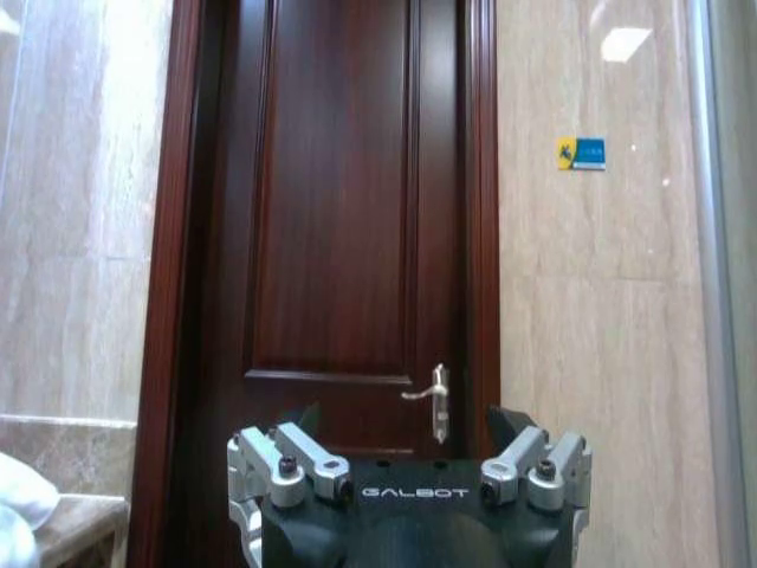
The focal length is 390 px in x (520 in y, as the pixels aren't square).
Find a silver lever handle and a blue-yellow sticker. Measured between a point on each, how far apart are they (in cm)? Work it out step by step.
Silver lever handle: pixel (440, 387), depth ≈ 93.9 cm
Blue-yellow sticker: pixel (576, 153), depth ≈ 95.0 cm
Difference in the image plane ≈ 55.0 cm
Depth difference = 95.0 - 93.9 = 1.1 cm
Total distance = √(difference in the image plane² + depth difference²) = √(55.0² + 1.1²) = 55.0 cm
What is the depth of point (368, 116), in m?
1.024
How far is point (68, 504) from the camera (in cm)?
75.1
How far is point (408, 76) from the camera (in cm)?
103.5
